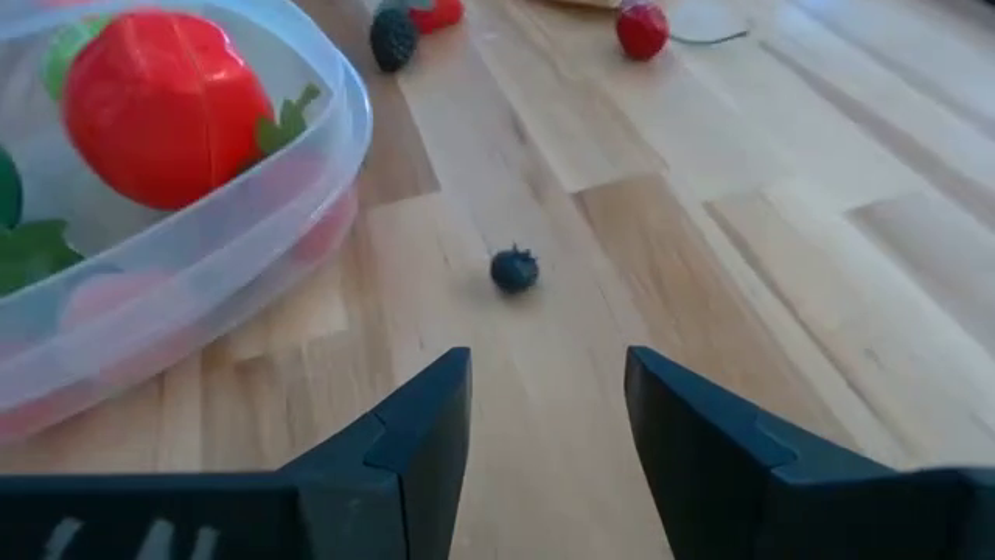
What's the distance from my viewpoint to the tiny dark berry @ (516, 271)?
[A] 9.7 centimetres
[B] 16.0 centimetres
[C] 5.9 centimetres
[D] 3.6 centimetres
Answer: B
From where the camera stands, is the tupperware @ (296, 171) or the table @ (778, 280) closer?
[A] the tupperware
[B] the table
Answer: A
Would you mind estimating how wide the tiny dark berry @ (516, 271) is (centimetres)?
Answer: 1.5 centimetres
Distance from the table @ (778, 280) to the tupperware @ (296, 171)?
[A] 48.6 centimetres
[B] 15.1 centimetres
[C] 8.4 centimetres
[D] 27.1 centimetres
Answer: B
